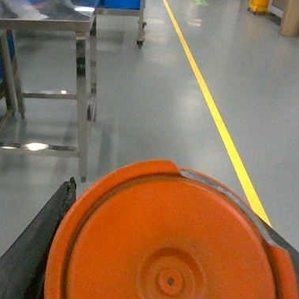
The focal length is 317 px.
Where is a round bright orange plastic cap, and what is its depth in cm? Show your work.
Location: (168, 238)
Opposite edges: (57, 230), (267, 230)
Size in the image = 267 - 57 = 210 px
Actual size ~ 4.5 cm
Distance = focal length * actual size / size in the image = 317 * 4.5 / 210 = 6.8 cm
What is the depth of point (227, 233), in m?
0.068
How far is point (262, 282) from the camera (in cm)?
6.1
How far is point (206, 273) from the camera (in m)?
0.067
